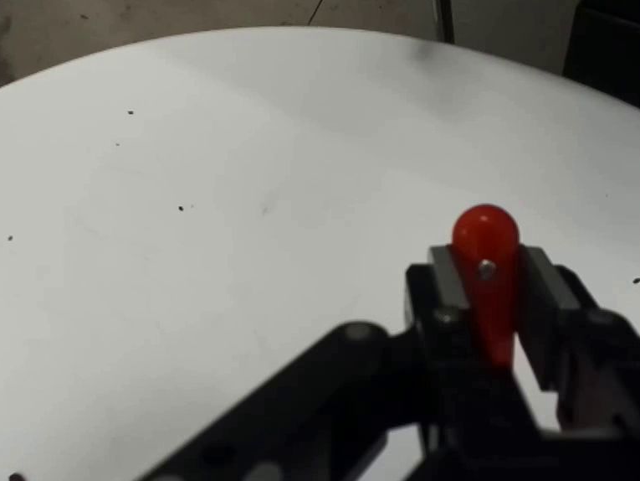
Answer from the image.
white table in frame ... 1.
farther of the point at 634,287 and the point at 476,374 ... The point at 634,287.
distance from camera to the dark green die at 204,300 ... Dark green die not found.
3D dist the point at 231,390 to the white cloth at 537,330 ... Not in view.
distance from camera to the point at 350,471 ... 117 mm.
